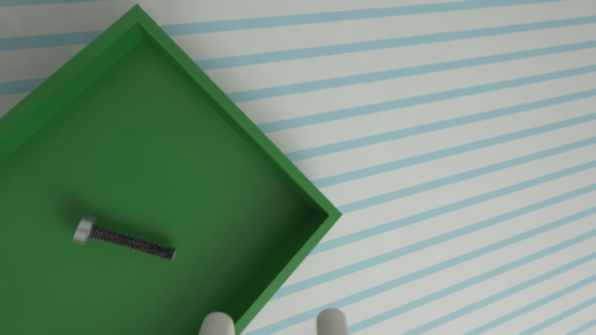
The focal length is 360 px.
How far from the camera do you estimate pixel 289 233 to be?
0.23 meters

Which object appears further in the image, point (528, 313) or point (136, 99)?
point (528, 313)

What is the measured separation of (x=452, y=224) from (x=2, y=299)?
291 millimetres

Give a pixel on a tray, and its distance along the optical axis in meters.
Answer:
(144, 181), 0.203 meters

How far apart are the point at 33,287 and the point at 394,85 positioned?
9.92 inches

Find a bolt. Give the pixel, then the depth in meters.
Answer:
(113, 237), 0.190 meters

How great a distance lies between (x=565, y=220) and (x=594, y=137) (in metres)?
0.08

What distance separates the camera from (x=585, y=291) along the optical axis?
336mm

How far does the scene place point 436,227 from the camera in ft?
0.90

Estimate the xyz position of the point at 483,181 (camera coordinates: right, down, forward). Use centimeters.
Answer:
(15.1, 1.2, 28.9)

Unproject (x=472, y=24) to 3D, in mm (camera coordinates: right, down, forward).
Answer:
(136, -111, 278)

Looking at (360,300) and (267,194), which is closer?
(267,194)

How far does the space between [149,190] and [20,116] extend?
0.228 feet

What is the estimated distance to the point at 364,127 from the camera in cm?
25.1

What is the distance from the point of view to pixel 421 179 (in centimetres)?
26.9

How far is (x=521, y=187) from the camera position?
303 mm

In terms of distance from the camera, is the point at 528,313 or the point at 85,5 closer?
the point at 85,5

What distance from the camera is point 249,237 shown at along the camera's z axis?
224 millimetres

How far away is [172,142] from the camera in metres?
0.21
